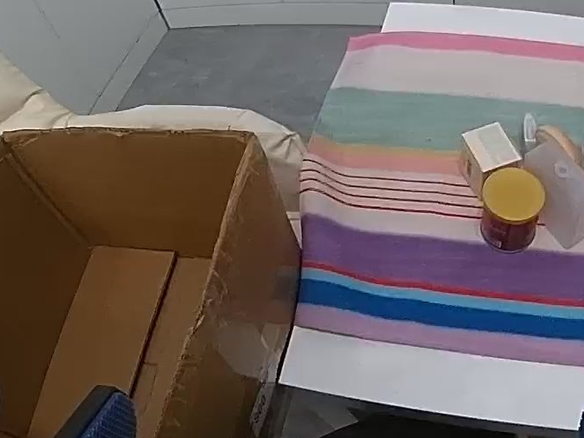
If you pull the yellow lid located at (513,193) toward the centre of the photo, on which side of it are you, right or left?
left
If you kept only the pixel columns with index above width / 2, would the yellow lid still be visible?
yes
